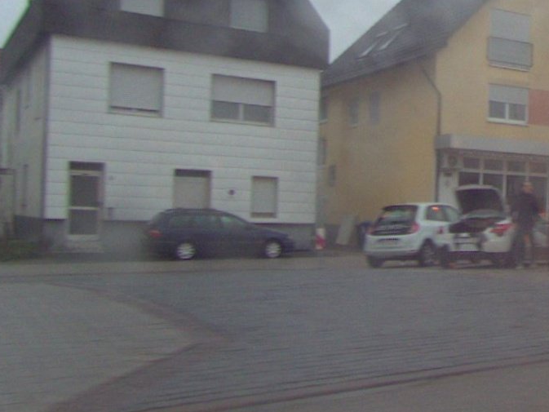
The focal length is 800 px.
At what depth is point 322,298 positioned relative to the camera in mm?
9364

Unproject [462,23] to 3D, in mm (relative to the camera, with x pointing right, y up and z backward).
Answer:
(7007, 6681, -29689)

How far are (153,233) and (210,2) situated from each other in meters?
8.00

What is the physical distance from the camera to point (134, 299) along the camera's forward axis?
9.33 metres

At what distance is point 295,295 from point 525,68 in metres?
24.1

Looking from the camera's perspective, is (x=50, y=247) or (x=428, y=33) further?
(x=428, y=33)

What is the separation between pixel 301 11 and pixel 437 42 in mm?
5037

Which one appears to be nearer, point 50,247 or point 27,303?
point 27,303

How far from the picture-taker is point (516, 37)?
100 ft

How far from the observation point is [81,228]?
2709 centimetres

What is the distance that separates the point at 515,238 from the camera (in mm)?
15988

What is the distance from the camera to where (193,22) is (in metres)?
27.5

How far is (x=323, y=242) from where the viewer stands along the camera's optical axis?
20.3 m

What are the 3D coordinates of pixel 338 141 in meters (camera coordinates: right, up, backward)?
(2.88, 2.81, -36.82)

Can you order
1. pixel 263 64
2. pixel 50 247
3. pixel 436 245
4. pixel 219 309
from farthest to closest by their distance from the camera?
pixel 263 64 → pixel 50 247 → pixel 436 245 → pixel 219 309

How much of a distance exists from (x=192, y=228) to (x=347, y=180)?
12.9 meters

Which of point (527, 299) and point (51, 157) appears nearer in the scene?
point (527, 299)

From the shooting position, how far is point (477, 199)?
17.0m

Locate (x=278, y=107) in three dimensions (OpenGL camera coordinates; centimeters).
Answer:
(20, 329, -2883)

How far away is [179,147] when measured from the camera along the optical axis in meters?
27.7

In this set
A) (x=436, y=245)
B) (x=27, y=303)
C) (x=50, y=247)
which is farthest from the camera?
(x=50, y=247)

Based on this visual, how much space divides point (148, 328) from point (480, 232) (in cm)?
998

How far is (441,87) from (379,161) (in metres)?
5.10
